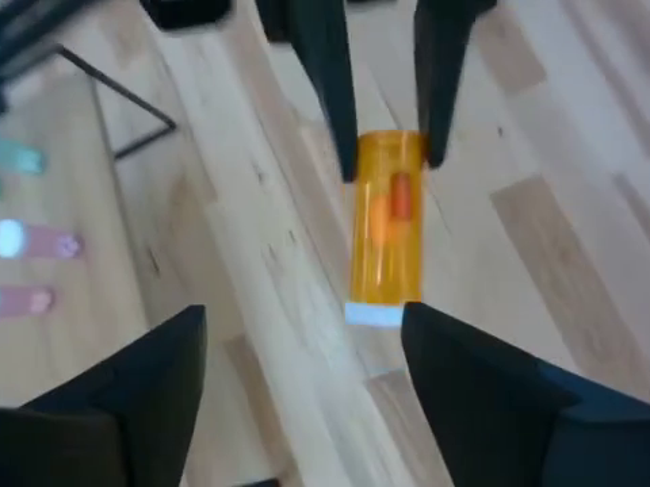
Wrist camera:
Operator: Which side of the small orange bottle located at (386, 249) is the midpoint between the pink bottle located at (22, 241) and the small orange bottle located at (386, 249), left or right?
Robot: left
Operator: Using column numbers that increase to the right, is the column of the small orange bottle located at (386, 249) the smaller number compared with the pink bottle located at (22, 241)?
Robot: no
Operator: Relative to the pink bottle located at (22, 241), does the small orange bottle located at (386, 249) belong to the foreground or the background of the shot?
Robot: the foreground
